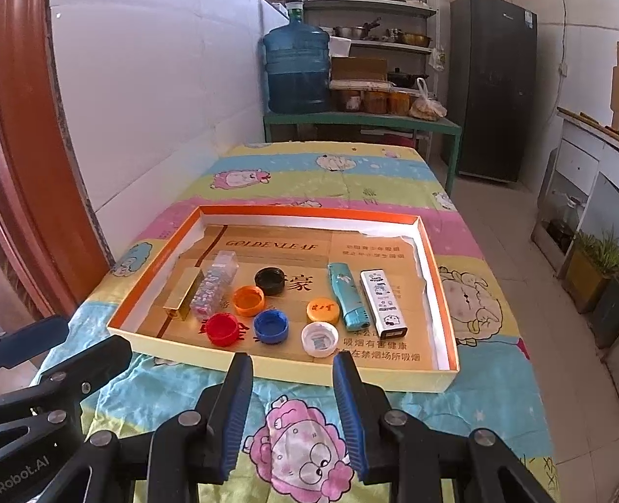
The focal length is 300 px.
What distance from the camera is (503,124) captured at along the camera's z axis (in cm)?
175.8

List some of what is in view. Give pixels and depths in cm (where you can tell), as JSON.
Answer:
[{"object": "water jug", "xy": [297, 71]}, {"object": "orange-rimmed shallow box", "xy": [440, 312], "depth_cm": 25.2}, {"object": "dark fridge", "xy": [491, 87], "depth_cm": 161.5}]

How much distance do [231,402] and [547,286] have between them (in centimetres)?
150.3

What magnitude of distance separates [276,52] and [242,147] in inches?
22.46

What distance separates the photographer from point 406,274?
12.65 inches

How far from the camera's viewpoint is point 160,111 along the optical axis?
453 millimetres

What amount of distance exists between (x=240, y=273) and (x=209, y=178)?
34.8 cm

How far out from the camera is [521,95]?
158.5cm

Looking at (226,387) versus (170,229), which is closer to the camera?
(226,387)

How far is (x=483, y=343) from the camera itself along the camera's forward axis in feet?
0.80

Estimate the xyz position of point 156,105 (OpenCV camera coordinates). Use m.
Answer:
(-0.262, -0.265, 0.435)

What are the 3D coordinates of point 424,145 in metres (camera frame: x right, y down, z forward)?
(0.922, -0.862, 2.186)

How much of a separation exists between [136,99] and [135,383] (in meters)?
0.42

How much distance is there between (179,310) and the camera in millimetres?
265

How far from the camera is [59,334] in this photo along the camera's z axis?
135mm

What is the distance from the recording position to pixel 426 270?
1.027 feet

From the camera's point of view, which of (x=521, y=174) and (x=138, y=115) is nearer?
(x=138, y=115)

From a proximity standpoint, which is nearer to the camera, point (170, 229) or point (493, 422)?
point (493, 422)
